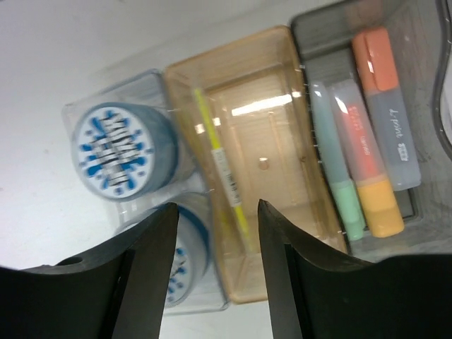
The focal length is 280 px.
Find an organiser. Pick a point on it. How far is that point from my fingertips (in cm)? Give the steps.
Where the fingertips would meet: at (217, 207), depth: about 14.9 cm
Organiser: at (237, 95), depth: about 23.0 cm
Forward = object depth - fingertip depth = 23.0 - 14.9 = 8.1 cm
Right of the fingertips: about 1.4 cm
Down from the fingertips: about -8.2 cm
Total distance = sqrt(forward^2 + right^2 + down^2) = sqrt(8.1^2 + 1.4^2 + (-8.2)^2) = 11.6 cm
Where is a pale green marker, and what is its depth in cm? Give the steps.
Position in the image: (341, 183)
Opposite edges: (312, 83), (357, 239)
Size in pixels = sqrt((357 - 312)^2 + (239 - 83)^2) = 162 px
Real size: about 11.8 cm
Depth = focal length * real size / size in pixels = 280 * 11.8 / 162 = 20.4 cm
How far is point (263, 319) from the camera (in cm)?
25.4
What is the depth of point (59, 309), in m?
0.050
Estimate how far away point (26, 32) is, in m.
0.264
